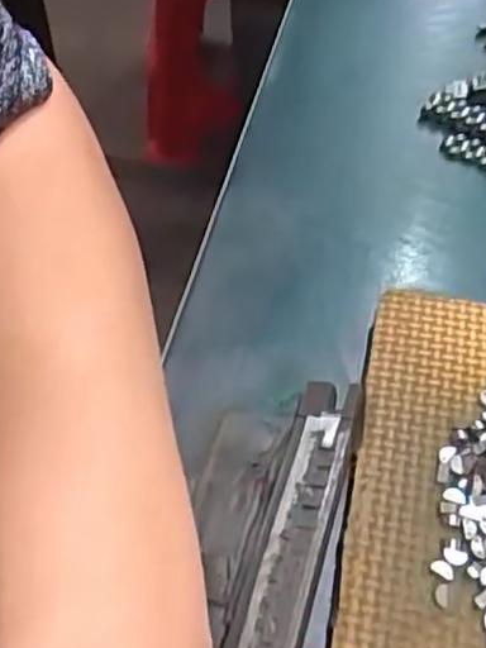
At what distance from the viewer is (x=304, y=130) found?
364mm

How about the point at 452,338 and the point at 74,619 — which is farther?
the point at 452,338

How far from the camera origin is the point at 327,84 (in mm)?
388

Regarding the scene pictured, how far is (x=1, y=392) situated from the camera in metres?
0.206

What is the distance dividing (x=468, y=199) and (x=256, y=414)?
5.46 inches

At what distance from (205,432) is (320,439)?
41mm

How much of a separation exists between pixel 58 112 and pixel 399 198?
0.154m

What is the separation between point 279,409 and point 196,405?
29 millimetres

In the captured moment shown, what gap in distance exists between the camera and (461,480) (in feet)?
0.835

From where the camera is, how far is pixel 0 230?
0.765ft

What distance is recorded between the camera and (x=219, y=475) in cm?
26.4

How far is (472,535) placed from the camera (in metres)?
0.246

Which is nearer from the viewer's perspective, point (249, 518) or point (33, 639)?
point (33, 639)

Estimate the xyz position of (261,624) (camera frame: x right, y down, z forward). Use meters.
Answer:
(0.005, 0.083, 0.225)

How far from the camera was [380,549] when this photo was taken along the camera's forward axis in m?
0.246

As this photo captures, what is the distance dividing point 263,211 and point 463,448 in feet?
0.428

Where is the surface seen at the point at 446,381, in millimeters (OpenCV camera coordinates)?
(71, 20, 278)

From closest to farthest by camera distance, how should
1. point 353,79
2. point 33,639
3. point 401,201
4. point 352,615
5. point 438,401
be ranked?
1. point 33,639
2. point 352,615
3. point 438,401
4. point 401,201
5. point 353,79

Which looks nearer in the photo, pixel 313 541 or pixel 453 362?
pixel 313 541

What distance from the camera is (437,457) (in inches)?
10.24

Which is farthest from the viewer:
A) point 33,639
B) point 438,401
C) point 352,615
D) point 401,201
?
point 401,201

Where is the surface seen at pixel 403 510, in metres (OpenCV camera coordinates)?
(0.050, 0.058, 0.252)
